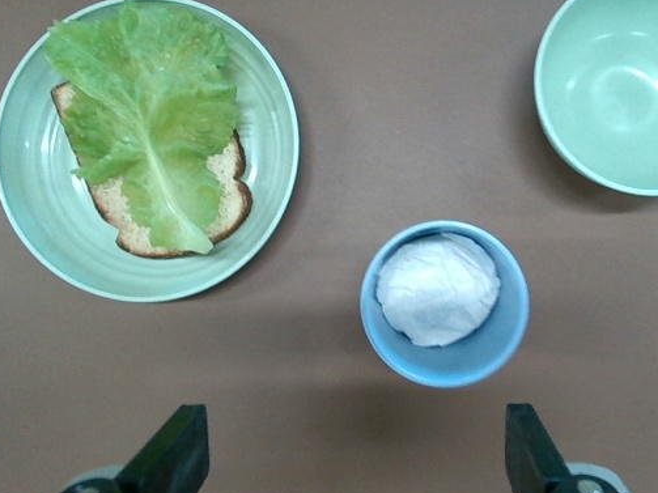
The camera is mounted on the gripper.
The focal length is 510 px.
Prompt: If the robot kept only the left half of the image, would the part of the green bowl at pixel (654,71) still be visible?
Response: no

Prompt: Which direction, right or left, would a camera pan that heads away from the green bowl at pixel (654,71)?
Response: left

